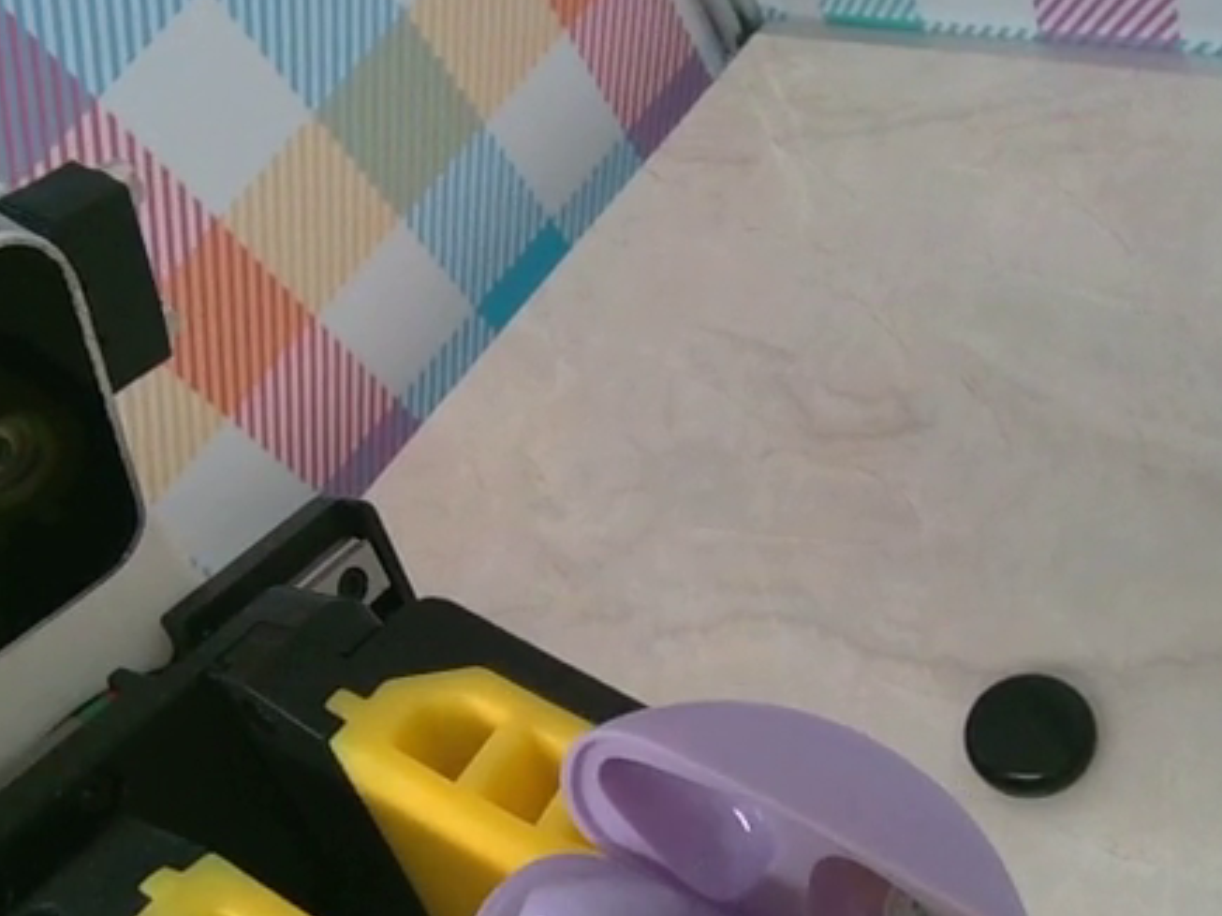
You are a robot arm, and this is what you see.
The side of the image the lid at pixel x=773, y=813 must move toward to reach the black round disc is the right.
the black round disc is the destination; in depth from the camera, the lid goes farther
